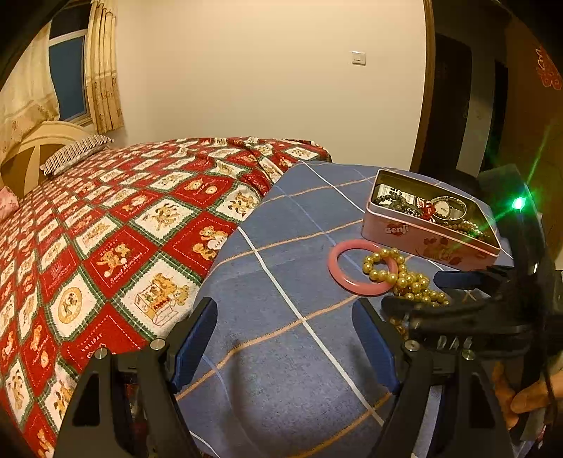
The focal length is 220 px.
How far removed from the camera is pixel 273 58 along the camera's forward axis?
108.6 centimetres

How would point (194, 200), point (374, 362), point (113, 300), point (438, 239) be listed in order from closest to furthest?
point (374, 362)
point (113, 300)
point (438, 239)
point (194, 200)

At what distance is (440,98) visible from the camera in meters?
1.747

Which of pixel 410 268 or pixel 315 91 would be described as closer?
pixel 410 268

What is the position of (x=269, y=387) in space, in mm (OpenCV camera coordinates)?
(-9, 94, 119)

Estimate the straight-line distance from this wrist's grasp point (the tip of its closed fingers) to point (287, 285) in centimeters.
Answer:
5.9

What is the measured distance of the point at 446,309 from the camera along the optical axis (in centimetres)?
10.1

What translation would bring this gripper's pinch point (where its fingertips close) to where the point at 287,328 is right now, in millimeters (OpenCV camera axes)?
(3, 30, 24)

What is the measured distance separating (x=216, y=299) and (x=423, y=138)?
1530 millimetres

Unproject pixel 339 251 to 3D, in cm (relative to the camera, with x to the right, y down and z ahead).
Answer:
(6.1, 1.0, 23.2)

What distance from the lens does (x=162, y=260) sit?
0.224 m

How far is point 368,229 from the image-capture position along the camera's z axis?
247mm

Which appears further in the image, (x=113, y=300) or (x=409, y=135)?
(x=409, y=135)

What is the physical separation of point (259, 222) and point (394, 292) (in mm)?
171

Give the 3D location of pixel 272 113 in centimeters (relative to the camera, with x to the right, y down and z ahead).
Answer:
(-8.2, -93.3, 136.2)

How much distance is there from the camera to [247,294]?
0.588ft

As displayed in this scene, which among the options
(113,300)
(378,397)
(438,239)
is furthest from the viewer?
(438,239)

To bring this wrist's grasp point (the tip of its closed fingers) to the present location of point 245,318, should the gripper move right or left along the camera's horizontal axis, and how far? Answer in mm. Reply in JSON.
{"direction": "left", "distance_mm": 30}

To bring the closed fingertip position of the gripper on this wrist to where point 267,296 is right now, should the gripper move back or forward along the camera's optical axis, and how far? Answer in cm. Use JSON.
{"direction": "forward", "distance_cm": 4.8}

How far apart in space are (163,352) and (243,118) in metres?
1.725

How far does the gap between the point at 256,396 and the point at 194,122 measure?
2.020m

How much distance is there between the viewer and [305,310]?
17.0 centimetres

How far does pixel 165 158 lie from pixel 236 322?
0.618 m

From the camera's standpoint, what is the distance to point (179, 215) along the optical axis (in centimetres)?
28.4

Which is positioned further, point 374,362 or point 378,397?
point 378,397

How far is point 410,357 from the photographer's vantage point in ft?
0.206

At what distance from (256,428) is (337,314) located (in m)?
0.110
